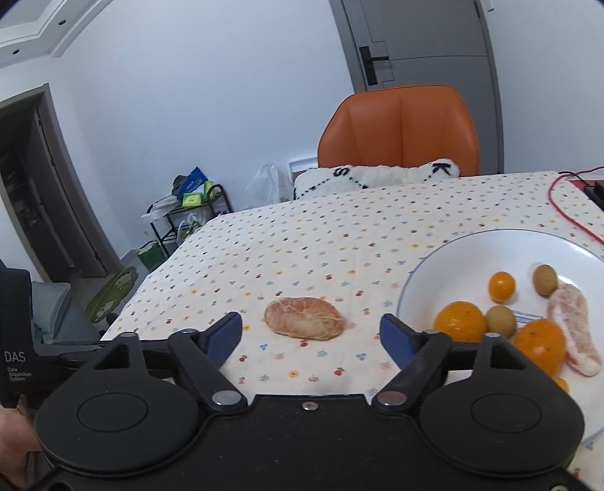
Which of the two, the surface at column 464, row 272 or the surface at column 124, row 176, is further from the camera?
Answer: the surface at column 124, row 176
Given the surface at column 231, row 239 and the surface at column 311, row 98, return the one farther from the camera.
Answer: the surface at column 311, row 98
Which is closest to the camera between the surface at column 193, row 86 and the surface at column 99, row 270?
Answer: the surface at column 193, row 86
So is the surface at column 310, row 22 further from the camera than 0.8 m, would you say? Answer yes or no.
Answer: yes
